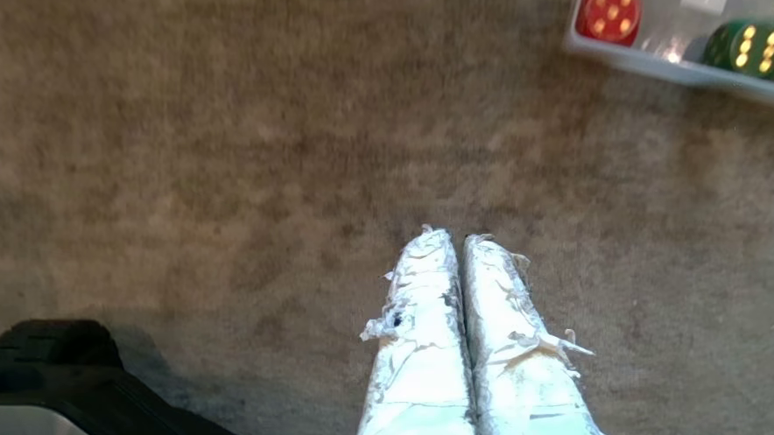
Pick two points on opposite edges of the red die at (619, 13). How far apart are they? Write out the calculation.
Actual size ≈ 5.2 cm
Edge pixels: (581, 5), (640, 18)
Size in the image = √((640 − 581)² + (18 − 5)²) = 60 px
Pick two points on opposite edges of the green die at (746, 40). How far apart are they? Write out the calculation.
Actual size ≈ 4.3 cm
Edge pixels: (739, 72), (752, 21)
Size in the image = √((752 − 739)² + (72 − 21)²) = 53 px
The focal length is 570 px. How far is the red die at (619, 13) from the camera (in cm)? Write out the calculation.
Distance from the camera = focal length × actual size ÷ size in the image = 570 × 5.2 ÷ 60 = 49.4 cm
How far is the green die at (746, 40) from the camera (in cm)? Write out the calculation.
Distance from the camera = focal length × actual size ÷ size in the image = 570 × 4.3 ÷ 53 = 46.2 cm
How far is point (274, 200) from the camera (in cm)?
55.4
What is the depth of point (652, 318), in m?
0.565
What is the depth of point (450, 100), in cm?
53.6
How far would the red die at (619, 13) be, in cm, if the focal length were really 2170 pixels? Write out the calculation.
Distance from the camera = focal length × actual size ÷ size in the image = 2170 × 5.2 ÷ 60 = 188.1 cm
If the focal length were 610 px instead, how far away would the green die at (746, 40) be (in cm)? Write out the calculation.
Distance from the camera = focal length × actual size ÷ size in the image = 610 × 4.3 ÷ 53 = 49.5 cm
